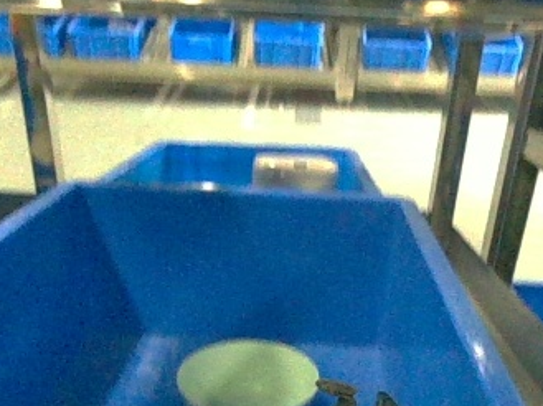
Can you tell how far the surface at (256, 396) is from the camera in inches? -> Depth: 23.2 inches.
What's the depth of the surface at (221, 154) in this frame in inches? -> 42.8 inches, roughly.
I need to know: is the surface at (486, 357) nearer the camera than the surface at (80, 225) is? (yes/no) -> yes
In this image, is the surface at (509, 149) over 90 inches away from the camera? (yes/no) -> no
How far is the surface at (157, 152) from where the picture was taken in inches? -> Estimated at 40.3 inches.
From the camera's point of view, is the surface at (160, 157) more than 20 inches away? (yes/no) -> yes
